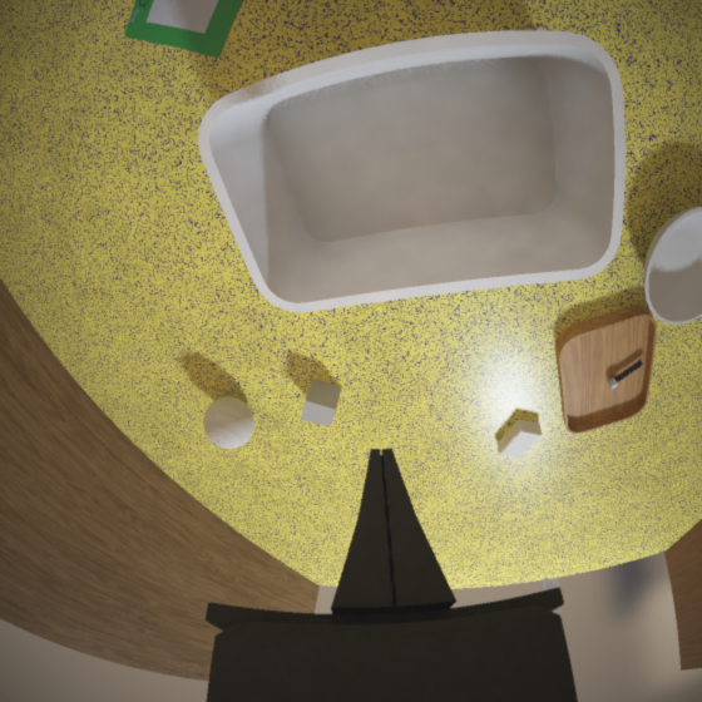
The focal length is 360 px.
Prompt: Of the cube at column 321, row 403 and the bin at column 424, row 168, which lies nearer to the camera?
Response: The bin.

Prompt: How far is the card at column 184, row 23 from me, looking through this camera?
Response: 0.145 meters.

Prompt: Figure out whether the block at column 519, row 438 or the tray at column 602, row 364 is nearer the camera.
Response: The tray.

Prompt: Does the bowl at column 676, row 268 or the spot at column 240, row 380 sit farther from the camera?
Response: The spot at column 240, row 380.

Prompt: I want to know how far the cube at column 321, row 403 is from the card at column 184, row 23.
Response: 0.325 meters.

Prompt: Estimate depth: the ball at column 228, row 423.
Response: 0.340 meters.

